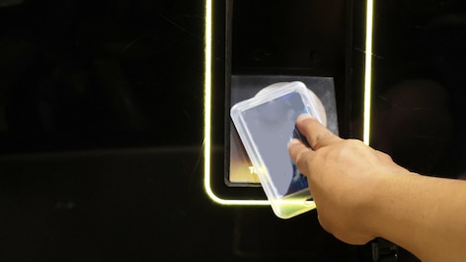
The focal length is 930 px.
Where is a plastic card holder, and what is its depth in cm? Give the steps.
Position in the image: (272, 143)
Edge pixels: (270, 88), (286, 218)
Span in the image = √((286 − 270)² + (218 − 88)²) = 131 px
Physical span ≈ 10.3 cm
Depth = focal length × physical span ÷ span in the image = 930 × 10.3 ÷ 131 = 73.1 cm
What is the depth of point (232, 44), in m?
0.74
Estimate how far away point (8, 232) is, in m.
0.73
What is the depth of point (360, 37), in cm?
72.7
